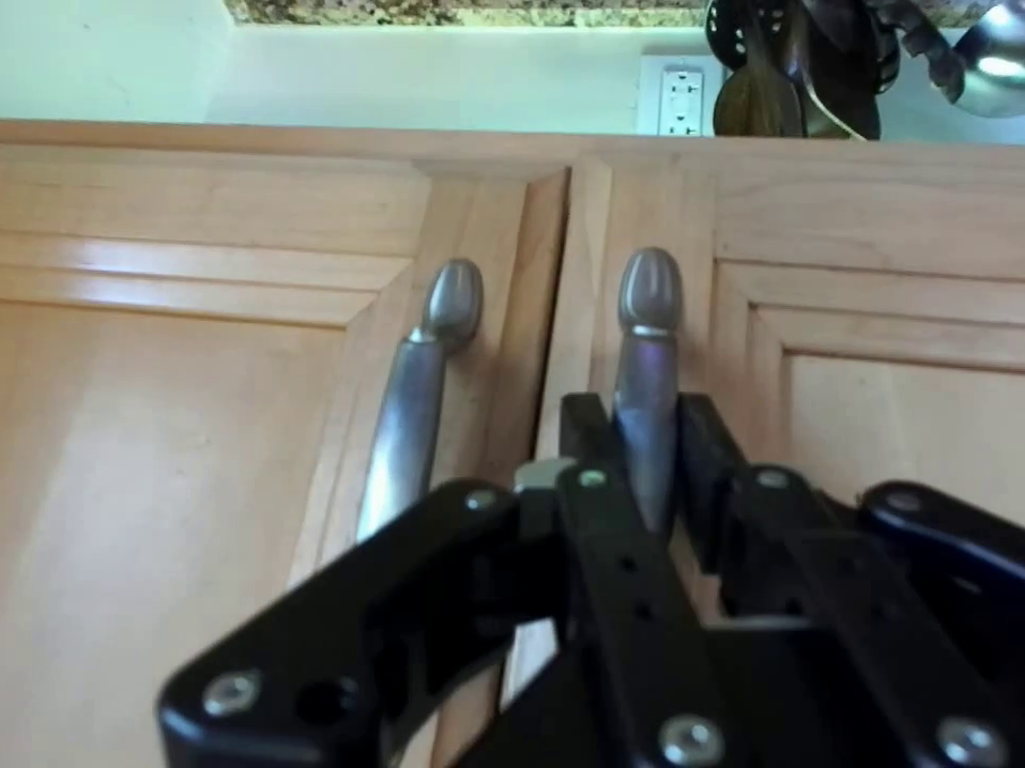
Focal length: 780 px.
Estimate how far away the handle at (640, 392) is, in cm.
17.3
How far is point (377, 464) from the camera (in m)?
0.17
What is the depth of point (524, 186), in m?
0.23
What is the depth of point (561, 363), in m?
0.20
